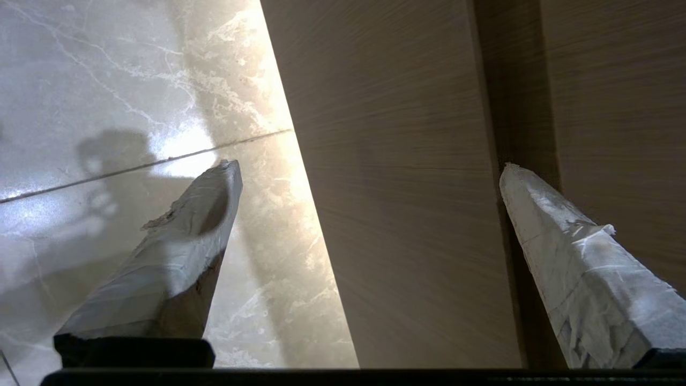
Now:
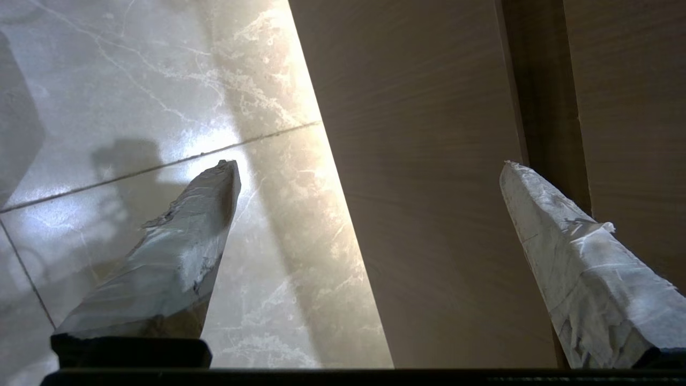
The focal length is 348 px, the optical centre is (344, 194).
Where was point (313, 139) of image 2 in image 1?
[289, 146]
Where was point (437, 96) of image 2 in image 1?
[407, 115]
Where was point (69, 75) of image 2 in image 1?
[22, 69]
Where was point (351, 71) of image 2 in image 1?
[322, 81]
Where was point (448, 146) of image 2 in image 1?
[419, 169]
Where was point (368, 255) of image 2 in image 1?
[340, 273]
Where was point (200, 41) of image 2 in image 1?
[170, 39]
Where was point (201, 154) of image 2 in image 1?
[169, 159]
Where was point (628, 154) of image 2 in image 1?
[610, 196]
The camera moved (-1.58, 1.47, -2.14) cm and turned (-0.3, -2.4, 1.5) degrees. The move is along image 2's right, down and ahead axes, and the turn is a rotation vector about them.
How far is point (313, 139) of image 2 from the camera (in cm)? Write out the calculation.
Same point in image 1: (289, 146)
Lens distortion: small
With the camera's turn undone = (289, 146) rotated by (0.3, 2.4, -1.5) degrees = (303, 146)
Shift in x = 303 - 313 = -10 px
Pixels from centre = 303 - 344 = -41 px
Depth = (focal length × move right - pixels from centre × move ahead) / shift = (348 × (-1.58) - (-41) × (-2.14)) / (-10) = (-549.84 - 87.74) / (-10) = -637.58 / (-10) = 63.8 cm
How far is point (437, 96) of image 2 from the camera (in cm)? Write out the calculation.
Same point in image 1: (407, 115)
Lens distortion: small
With the camera's turn undone = (407, 115) rotated by (0.3, 2.4, -1.5) degrees = (420, 111)
Shift in x = 420 - 437 = -17 px
Pixels from centre = 420 - 344 = 76 px
Depth = (focal length × move right - pixels from centre × move ahead) / shift = (348 × (-1.58) - 76 × (-2.14)) / (-17) = (-549.84 - (-162.64)) / (-17) = -387.2 / (-17) = 22.8 cm
